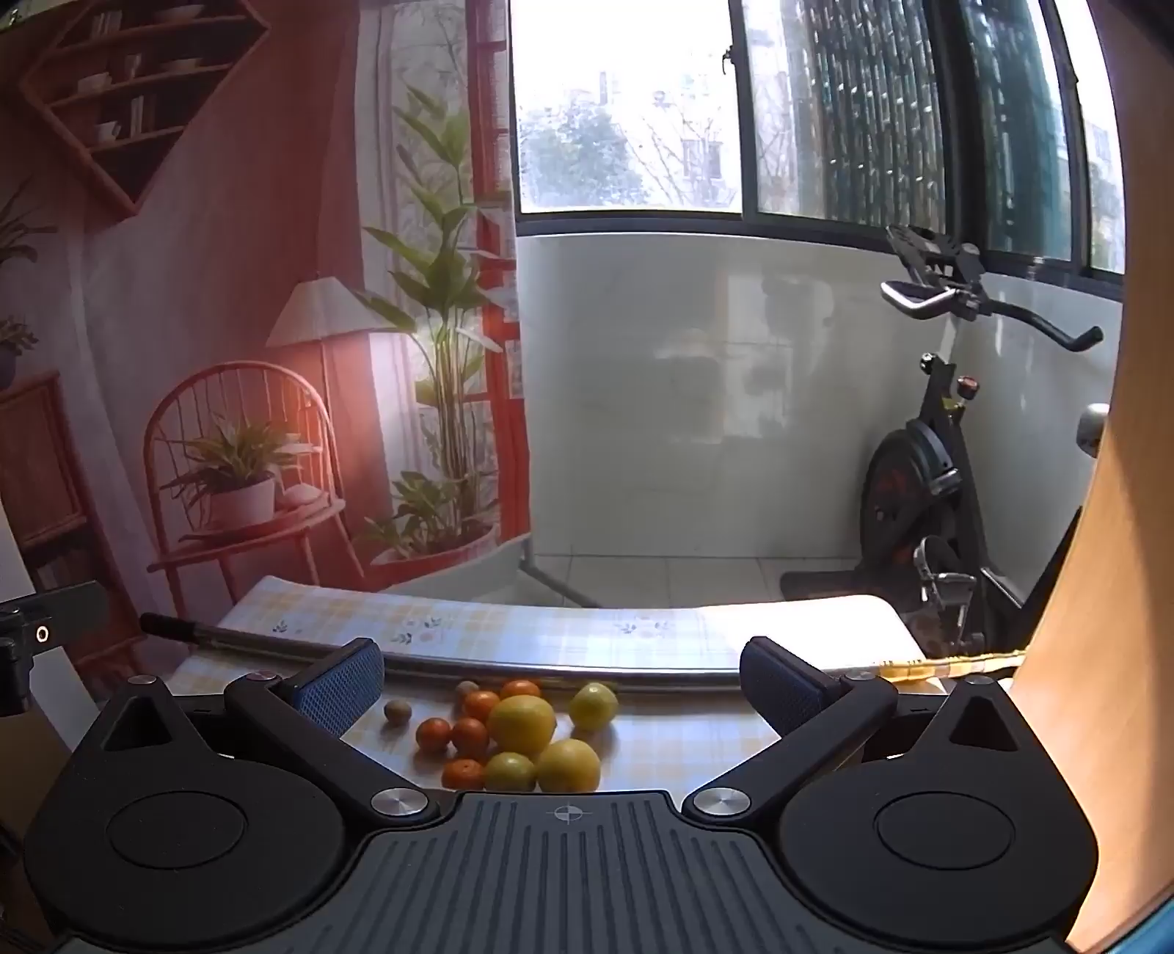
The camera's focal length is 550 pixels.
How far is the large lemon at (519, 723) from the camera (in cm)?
50.1
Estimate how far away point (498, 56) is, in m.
0.954
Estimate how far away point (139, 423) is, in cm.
78.7
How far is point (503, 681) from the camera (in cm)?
55.4
